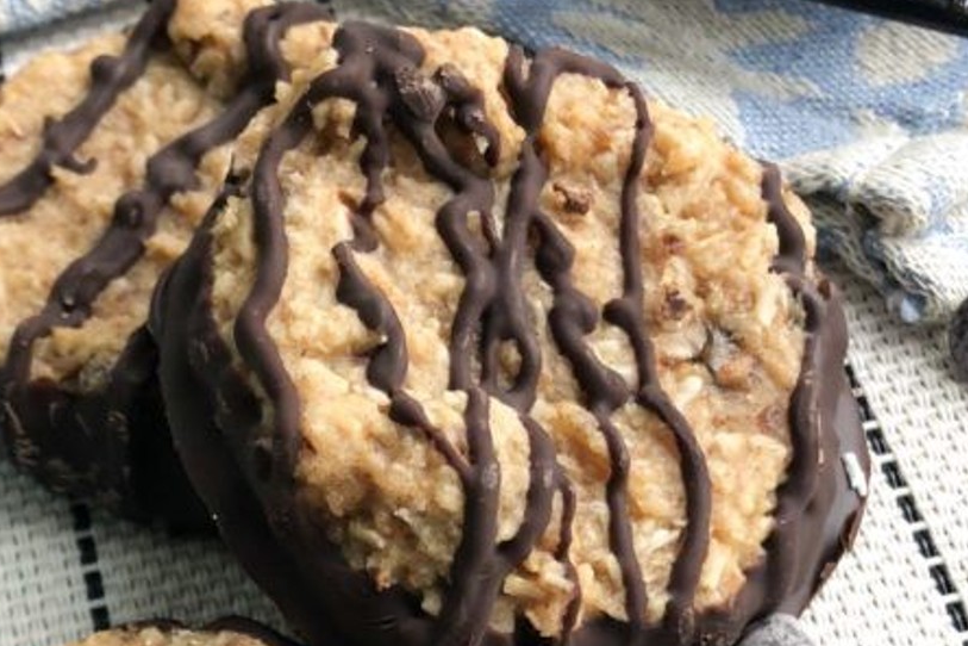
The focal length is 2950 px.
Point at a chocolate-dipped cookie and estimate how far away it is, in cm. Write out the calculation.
Location: (512, 386)
Edge pixels: (281, 110), (734, 639)
Span in the image = √((734 - 281)² + (639 - 110)²) = 696 px
Real span ≈ 6.0 cm
Depth = focal length × real span / span in the image = 2950 × 6.0 / 696 = 25.4 cm
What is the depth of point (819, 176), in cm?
28.6
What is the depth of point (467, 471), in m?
0.244
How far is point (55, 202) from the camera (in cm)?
27.5
